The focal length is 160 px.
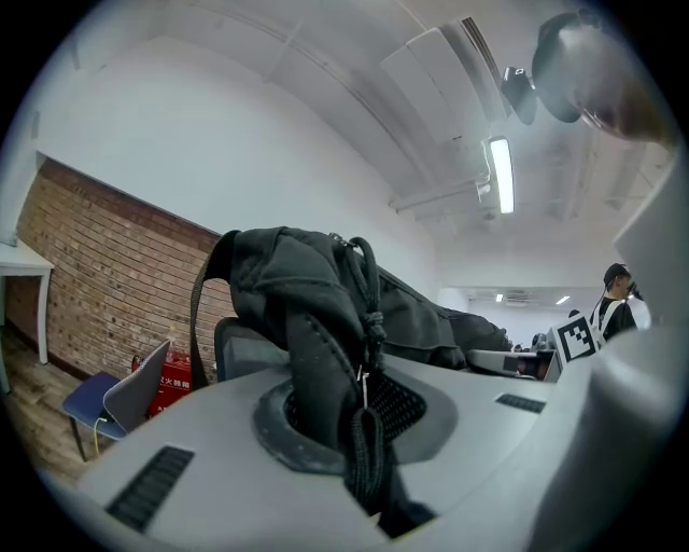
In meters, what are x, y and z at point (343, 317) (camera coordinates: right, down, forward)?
(0.000, 0.023, 0.086)

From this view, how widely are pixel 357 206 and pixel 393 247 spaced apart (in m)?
0.790

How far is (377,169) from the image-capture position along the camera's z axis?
1.899m

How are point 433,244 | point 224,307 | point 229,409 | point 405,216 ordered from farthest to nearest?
1. point 433,244
2. point 405,216
3. point 224,307
4. point 229,409

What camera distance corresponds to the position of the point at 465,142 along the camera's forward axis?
999 millimetres

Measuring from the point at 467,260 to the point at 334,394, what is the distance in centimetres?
357.7

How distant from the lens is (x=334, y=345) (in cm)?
7.9

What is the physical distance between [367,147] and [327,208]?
989 millimetres

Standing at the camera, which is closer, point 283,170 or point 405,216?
point 283,170

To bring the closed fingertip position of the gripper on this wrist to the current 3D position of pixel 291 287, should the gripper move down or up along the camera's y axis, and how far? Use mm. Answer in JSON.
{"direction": "up", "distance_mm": 46}

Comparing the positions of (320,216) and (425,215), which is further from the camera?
(425,215)

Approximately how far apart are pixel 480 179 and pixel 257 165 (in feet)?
6.815

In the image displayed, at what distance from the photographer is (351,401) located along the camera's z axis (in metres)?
0.072

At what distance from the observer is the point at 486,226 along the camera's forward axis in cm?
237.9

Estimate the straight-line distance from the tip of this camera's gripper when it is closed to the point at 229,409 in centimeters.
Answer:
8.4

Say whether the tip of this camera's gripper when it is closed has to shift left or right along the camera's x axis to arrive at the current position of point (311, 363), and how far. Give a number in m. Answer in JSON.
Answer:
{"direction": "left", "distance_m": 0.024}

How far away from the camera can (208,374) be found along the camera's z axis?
0.875m

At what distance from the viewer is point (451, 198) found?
5.876 ft

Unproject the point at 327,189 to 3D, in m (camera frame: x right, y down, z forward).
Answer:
(-0.161, -0.818, 1.445)

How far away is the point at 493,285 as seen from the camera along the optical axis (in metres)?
2.309

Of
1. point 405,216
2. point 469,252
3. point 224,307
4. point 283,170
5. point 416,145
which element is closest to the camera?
point 224,307

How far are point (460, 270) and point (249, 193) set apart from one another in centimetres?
347.8

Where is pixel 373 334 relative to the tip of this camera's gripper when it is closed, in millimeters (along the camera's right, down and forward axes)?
(8, -19, -21)

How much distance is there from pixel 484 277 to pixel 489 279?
89 millimetres

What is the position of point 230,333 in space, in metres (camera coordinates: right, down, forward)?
(-0.462, 0.241, 0.559)

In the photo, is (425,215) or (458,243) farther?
(458,243)

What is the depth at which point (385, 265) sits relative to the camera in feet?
6.738
